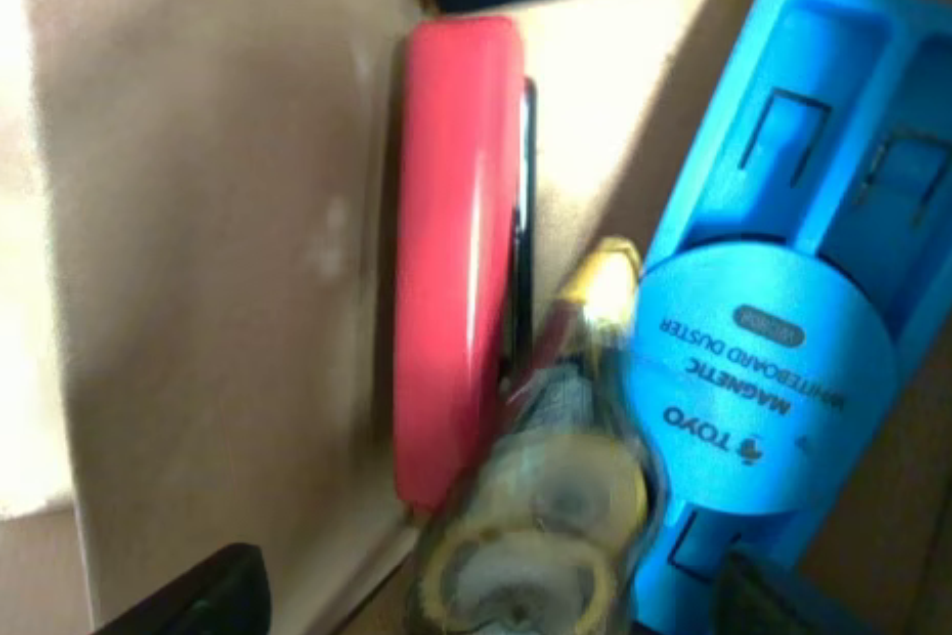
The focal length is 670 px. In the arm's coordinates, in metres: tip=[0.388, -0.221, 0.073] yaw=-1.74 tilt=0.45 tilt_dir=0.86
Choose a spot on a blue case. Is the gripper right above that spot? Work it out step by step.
Blue case: pixel (891, 101)
Where the gripper would land: (586, 433)
Gap right in the picture ≈ 0.053 m
Gap up in the picture ≈ 0.071 m
Picture right, in the arm's axes = (cos(yaw), sin(yaw)) = (cos(-1.74), sin(-1.74)) = (-0.168, -0.986)
Picture up, in the arm's axes = (-sin(yaw), cos(yaw)) = (0.986, -0.168)
Move = gap right × picture right + gap up × picture up = 0.053 × (-0.168, -0.986) + 0.071 × (0.986, -0.168) = (0.061, -0.064) m
Target = tip + move = (0.388, -0.221) + (0.061, -0.064) = (0.449, -0.285) m
Length of the move = √(0.061² + (-0.064)²) = 0.088 m
Lined up (within 0.02 m)? 0.088 ≥ 0.02, so no
